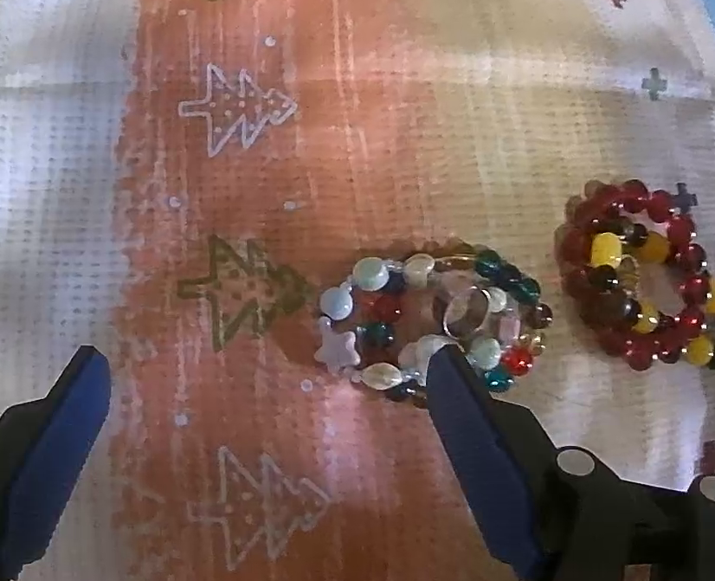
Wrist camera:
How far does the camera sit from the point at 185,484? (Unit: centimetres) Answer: 14.6 cm.
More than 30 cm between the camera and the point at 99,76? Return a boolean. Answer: False
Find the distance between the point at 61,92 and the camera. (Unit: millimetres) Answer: 162 mm.
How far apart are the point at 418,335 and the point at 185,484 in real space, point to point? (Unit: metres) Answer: 0.087 m.
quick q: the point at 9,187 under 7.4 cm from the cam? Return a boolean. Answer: False
